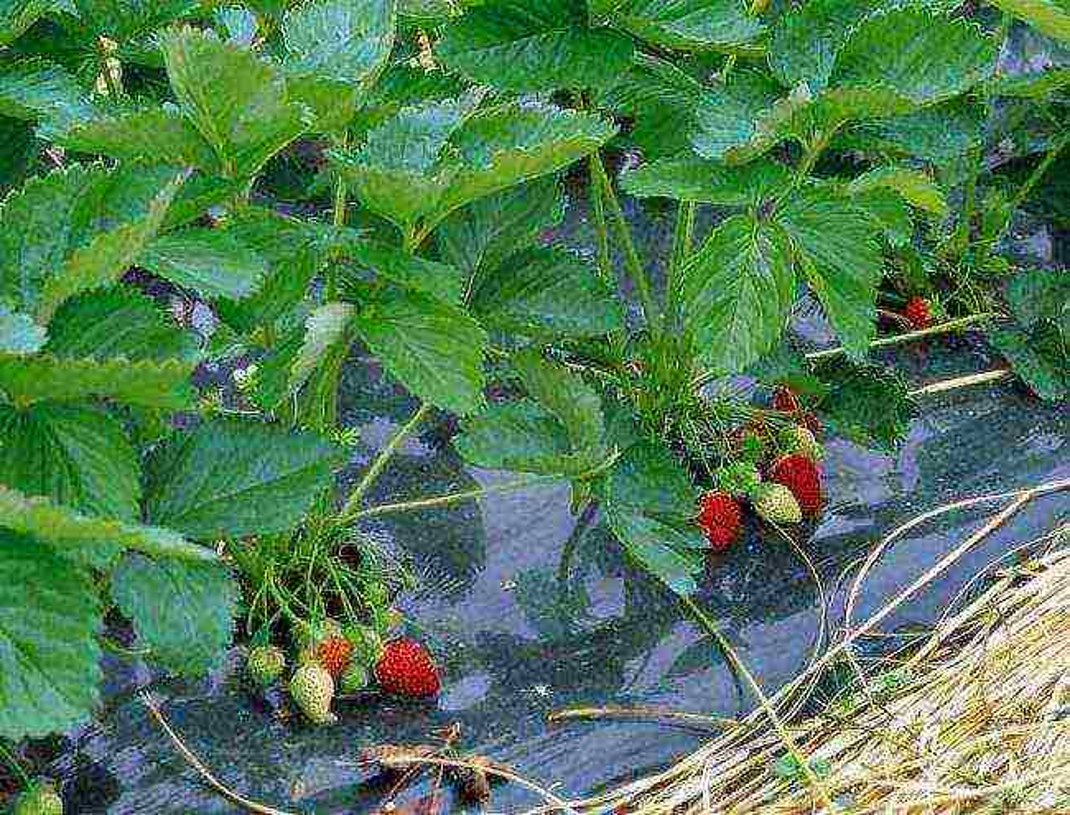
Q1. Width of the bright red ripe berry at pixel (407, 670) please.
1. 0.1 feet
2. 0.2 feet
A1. 1

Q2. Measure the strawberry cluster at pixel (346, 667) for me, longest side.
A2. 0.3 feet

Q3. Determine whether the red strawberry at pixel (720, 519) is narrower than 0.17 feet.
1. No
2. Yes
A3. 2

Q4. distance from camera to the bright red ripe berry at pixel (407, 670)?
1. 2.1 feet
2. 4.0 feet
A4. 2

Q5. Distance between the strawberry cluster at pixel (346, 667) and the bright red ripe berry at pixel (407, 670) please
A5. 0.1 feet

